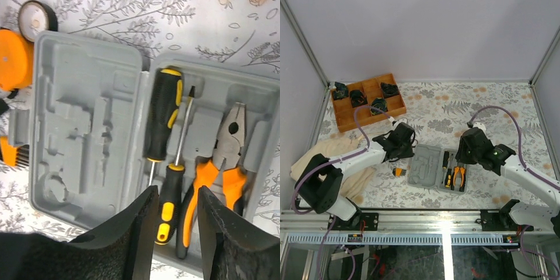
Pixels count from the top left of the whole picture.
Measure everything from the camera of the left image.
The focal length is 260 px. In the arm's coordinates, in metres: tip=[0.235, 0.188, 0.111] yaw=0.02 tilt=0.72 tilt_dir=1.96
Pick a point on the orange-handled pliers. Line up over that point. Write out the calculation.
Orange-handled pliers: at (225, 164)
Going straight down, the gripper lands at: (207, 161)
Error right in the picture ≈ 0.015 m
Error up in the picture ≈ -0.002 m
Picture right, in the arm's axes = (cos(yaw), sin(yaw)) = (cos(0.02), sin(0.02)) = (1.000, 0.020)
Picture up, in the arm's axes = (-sin(yaw), cos(yaw)) = (-0.020, 1.000)
Move = error right × picture right + error up × picture up = 0.015 × (1.000, 0.020) + (-0.002) × (-0.020, 1.000) = (0.015, -0.002) m
Target = tip + move = (0.235, 0.188) + (0.015, -0.002) = (0.250, 0.186) m
Distance to move = √(0.015² + (-0.002)²) = 0.015 m
Lined up before the move (within 0.02 m)? 0.015 < 0.02, so yes
